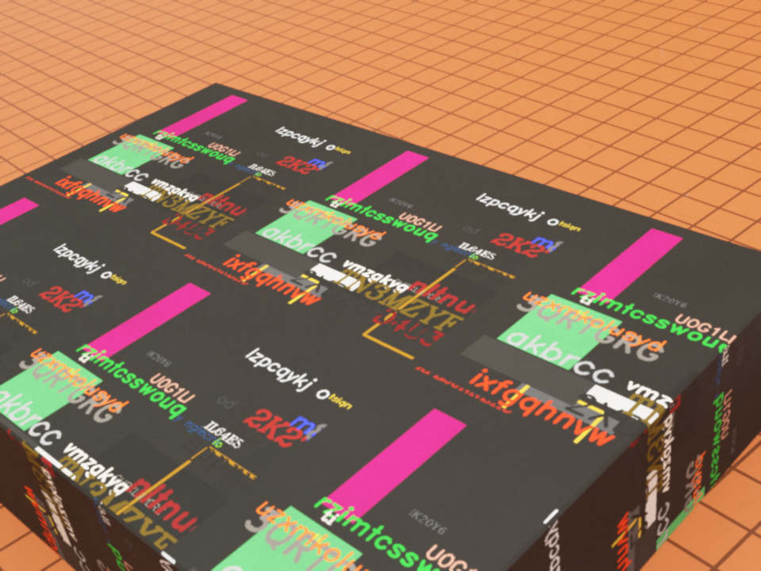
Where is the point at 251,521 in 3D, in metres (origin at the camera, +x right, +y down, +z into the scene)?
(-0.031, 0.056, 0.249)

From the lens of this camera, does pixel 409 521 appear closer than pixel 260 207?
Yes

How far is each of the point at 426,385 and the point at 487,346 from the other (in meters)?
0.023

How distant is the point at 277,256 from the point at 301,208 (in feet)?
0.103

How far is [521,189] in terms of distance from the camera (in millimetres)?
364

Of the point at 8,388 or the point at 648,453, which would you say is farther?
the point at 8,388

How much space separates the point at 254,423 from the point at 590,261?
11.6 centimetres

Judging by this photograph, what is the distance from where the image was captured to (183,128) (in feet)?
1.447

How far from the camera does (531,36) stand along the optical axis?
618 millimetres

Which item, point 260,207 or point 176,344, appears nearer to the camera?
point 176,344

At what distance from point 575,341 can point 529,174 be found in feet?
0.665

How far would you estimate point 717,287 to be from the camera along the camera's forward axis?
30.3 cm

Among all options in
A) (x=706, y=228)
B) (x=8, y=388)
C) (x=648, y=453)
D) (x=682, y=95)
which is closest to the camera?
(x=648, y=453)

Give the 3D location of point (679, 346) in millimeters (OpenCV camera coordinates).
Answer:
(81, 17, 283)

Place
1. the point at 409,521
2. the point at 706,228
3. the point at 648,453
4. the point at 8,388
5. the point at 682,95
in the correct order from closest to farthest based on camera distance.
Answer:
the point at 409,521 → the point at 648,453 → the point at 8,388 → the point at 706,228 → the point at 682,95

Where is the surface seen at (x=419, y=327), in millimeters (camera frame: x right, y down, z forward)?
(11, 12, 305)

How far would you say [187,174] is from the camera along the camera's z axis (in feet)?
1.330

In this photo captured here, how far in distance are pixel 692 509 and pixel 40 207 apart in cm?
25.7

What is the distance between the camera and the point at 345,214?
0.364 metres

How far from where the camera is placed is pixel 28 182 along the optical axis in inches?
16.39

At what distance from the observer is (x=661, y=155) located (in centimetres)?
48.0

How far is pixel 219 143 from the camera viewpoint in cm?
42.5

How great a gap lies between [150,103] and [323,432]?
382 mm
